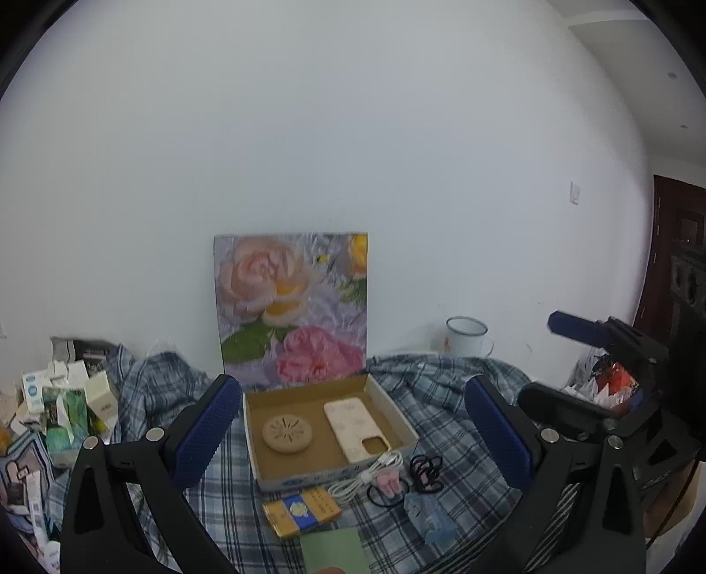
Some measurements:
depth reading for the white enamel mug at (467, 337) = 56.5 cm
camera depth of the floral rose-print board at (291, 309) = 49.8 cm
the shallow open cardboard box at (324, 427) z distance from camera = 40.8 cm
